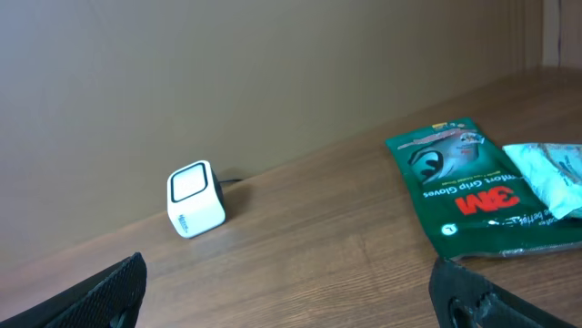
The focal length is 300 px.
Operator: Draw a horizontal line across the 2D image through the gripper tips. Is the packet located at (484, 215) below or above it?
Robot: In the 2D image, the packet located at (484, 215) is above the gripper tips.
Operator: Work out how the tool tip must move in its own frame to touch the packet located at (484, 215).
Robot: Go 20 centimeters to the right, 11 centimeters down and 19 centimeters forward.
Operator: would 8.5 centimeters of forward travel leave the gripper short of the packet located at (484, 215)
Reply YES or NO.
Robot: YES.
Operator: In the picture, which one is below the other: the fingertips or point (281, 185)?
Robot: In the picture, the fingertips are below point (281, 185).
